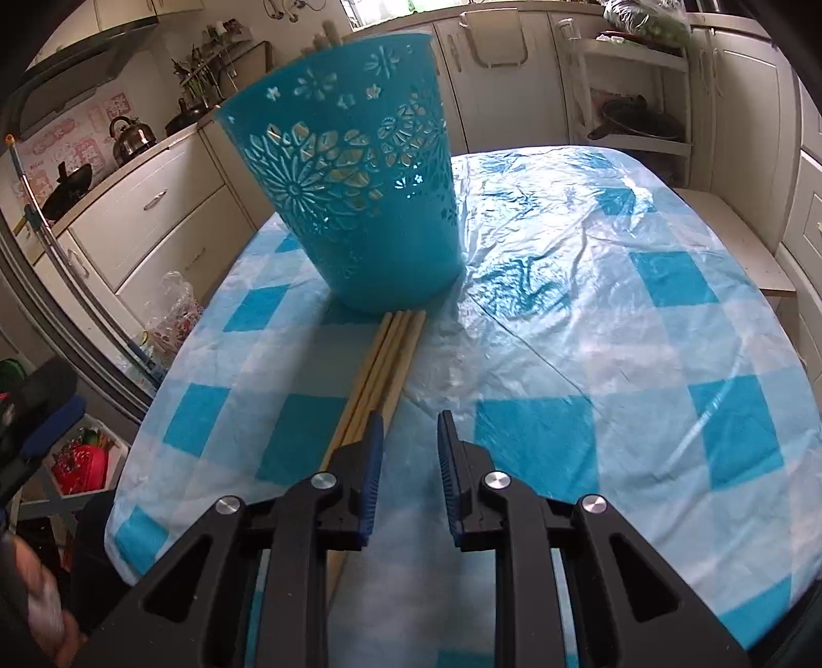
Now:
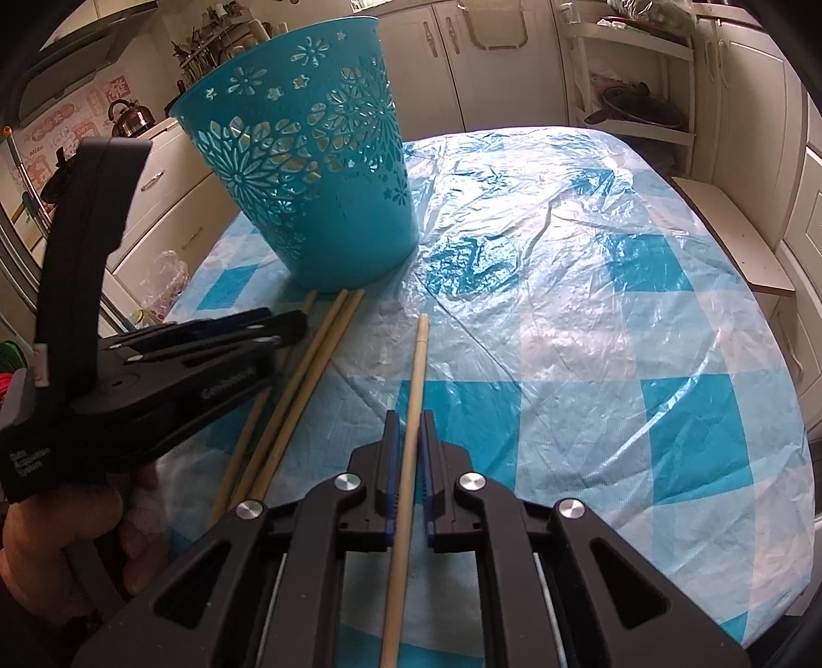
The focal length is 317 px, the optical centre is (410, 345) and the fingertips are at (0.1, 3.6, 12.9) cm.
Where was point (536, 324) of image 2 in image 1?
[593, 340]
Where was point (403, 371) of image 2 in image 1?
[476, 390]
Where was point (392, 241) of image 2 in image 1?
[445, 262]
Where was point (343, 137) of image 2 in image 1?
[410, 154]
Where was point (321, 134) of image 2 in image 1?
[389, 149]
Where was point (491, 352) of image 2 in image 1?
[558, 368]
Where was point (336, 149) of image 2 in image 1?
[403, 165]
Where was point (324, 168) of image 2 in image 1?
[390, 184]
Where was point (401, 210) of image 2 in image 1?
[453, 230]
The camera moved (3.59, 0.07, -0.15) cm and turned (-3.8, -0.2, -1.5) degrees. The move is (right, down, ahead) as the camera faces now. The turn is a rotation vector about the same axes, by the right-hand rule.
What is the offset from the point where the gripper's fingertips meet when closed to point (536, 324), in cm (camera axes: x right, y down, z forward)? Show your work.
Same point in image 1: (593, 340)
Lens distortion: too large to triangulate
Estimated depth: about 15.2 cm
Right of the camera: about 6.4 cm
Down from the camera: about -1.1 cm
From the fingertips = (right, down, depth) - fingertips = (6.4, -1.1, 15.2) - (0.1, 3.6, 12.9) = (6.3, -4.7, 2.3) cm
Between the fingers? no
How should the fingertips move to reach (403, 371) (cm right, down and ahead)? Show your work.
Same point in image 1: (476, 390)
Lens distortion: small
Without the rotation = (476, 390) rotated by (3.8, 0.2, 1.5) degrees = (476, 370)
Parallax in x = 476 - 403 = 73 px
Pixels from centre = 476 - 410 = 66 px
Depth = (focal length * move right - pixels from centre * move ahead) / parallax = (317 * 3.59 - 66 * (-0.15)) / 73 = (1138.03 - (-9.9)) / 73 = 1147.93 / 73 = 15.7 cm
Right of the camera = (x - centre x) * depth / focal length = (403 - 410) * 15.7 / 317 = -0.3 cm
Down from the camera = (y - centre y) * depth / focal length = (371 - 345) * 15.7 / 317 = 1.3 cm
From the fingertips = (right, down, depth) - fingertips = (-0.3, 1.3, 15.7) - (0.1, 3.6, 12.9) = (-0.4, -2.3, 2.8) cm
Between the fingers? no
